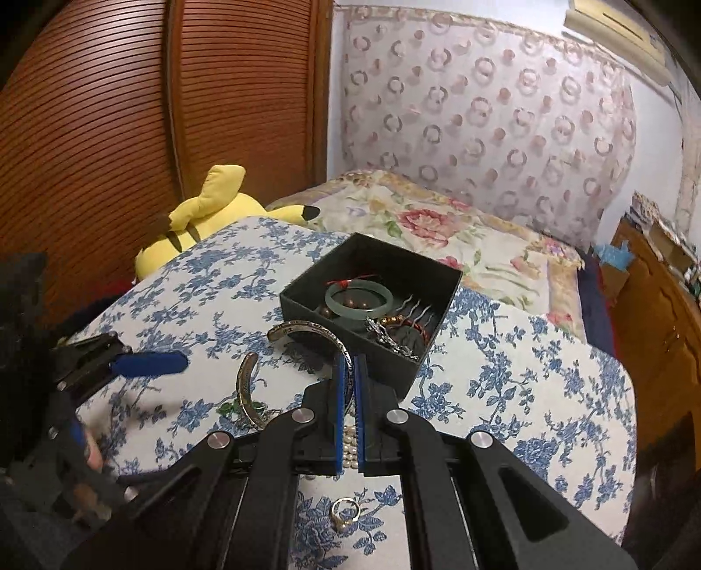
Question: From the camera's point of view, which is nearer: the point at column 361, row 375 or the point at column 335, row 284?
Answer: The point at column 361, row 375

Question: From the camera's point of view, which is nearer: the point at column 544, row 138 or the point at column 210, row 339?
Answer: The point at column 210, row 339

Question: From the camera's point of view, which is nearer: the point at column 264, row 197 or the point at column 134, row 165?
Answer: The point at column 134, row 165

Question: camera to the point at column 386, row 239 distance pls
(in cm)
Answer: Around 94.4 cm

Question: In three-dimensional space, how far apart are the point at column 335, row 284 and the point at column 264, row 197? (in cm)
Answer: Around 98.5 cm

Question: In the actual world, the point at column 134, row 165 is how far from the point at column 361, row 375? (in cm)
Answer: Around 90.7 cm

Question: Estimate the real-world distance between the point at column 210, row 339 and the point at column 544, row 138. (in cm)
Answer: Around 212.2 cm

